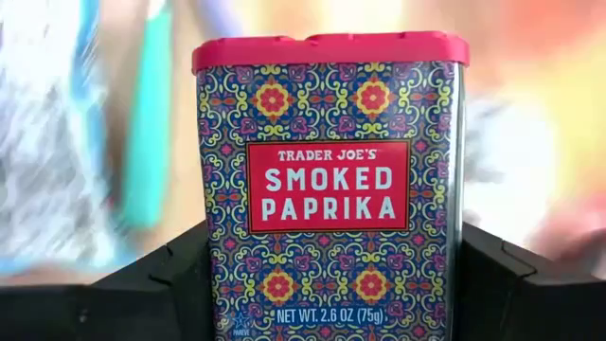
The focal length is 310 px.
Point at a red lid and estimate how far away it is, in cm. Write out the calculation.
Location: (327, 47)
Edge pixels: (193, 57), (469, 47)
Size in pixels = √((469 − 193)² + (57 − 47)²) = 276 px
Real size ≈ 6.2 cm
Distance from the camera = focal length × real size ÷ size in pixels = 310 × 6.2 ÷ 276 = 7.0 cm
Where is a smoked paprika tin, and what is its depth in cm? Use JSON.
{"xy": [327, 190], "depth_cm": 7.1}
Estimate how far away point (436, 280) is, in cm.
7.1
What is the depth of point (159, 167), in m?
0.16
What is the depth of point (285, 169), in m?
0.07
